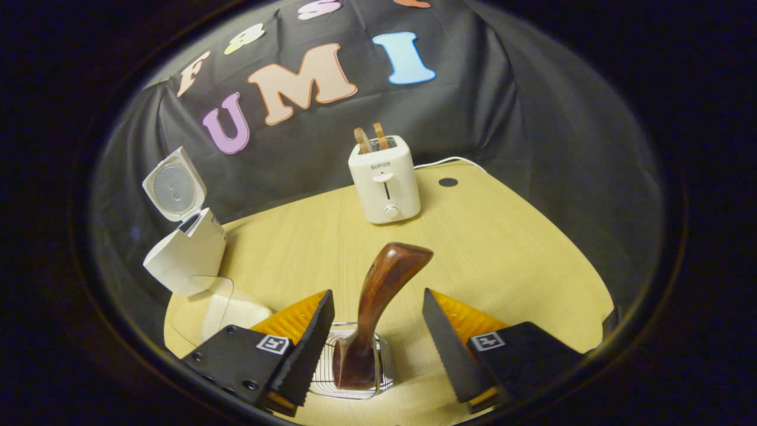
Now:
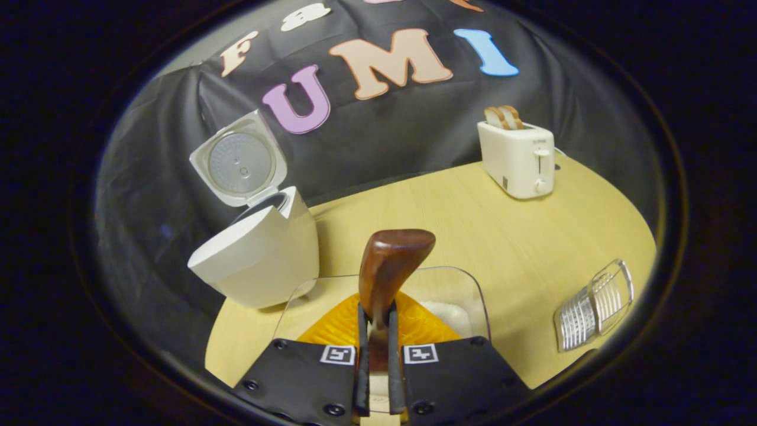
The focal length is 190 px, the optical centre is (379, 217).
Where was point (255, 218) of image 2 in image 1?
[169, 238]
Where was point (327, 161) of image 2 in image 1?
[249, 178]
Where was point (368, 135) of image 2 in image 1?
[278, 155]
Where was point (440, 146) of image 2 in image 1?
[341, 163]
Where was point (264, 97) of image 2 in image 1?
[204, 120]
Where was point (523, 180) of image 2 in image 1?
[371, 205]
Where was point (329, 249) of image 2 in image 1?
[230, 257]
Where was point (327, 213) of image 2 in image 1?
[241, 228]
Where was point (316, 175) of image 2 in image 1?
[242, 191]
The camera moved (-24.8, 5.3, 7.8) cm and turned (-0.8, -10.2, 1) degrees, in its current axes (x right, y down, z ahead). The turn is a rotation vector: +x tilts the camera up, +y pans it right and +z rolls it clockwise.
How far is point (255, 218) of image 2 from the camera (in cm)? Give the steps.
Match in image 1: (169, 238)
Lens distortion: too large to triangulate
Depth ≈ 21.6 cm
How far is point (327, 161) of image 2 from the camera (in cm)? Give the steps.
Match in image 1: (249, 178)
Lens distortion: too large to triangulate
Depth ≈ 70.5 cm
